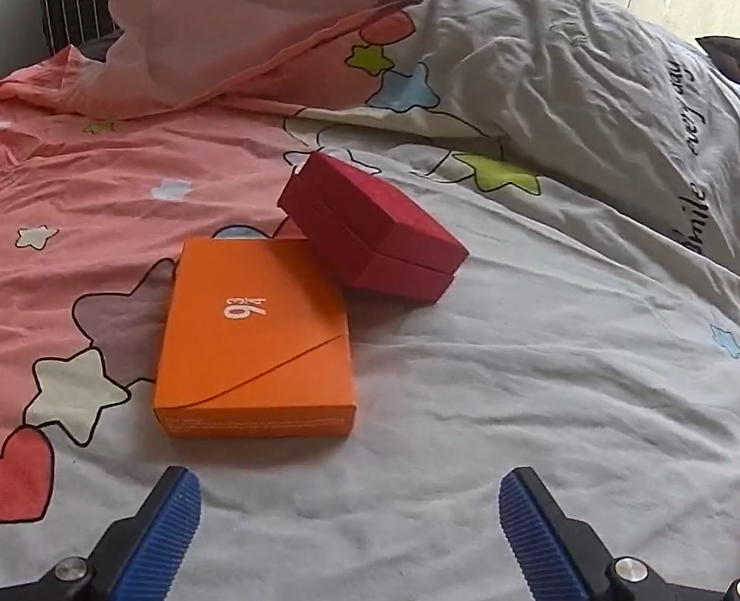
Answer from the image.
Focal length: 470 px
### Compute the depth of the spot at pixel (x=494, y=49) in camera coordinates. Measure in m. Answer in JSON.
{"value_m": 0.338}

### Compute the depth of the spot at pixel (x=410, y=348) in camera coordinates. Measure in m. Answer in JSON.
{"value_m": 0.214}

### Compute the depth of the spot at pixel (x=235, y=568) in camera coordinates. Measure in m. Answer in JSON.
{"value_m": 0.137}

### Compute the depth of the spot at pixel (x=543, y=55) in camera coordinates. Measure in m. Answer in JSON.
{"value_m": 0.330}

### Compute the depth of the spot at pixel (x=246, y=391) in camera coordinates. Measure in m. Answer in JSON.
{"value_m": 0.164}

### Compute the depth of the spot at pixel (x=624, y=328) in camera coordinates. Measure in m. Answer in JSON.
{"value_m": 0.244}

